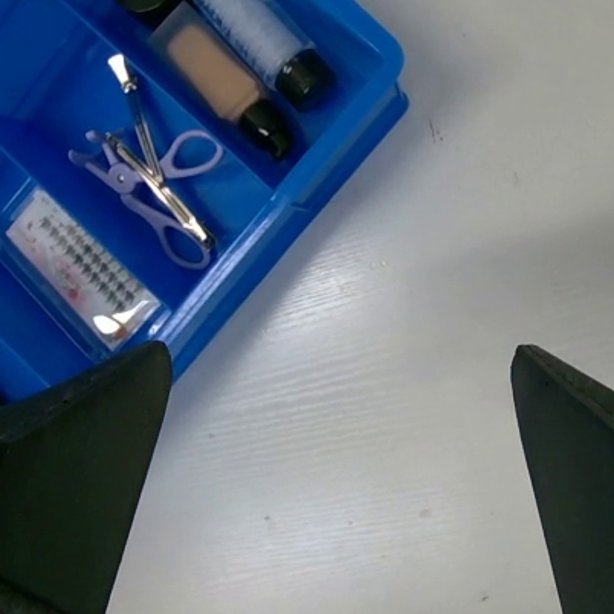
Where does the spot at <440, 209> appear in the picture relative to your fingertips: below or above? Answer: Above.
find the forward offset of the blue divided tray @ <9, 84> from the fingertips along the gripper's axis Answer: About 8.9 inches.
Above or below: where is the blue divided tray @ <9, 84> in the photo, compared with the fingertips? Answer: Above.
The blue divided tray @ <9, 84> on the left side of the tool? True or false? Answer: True.
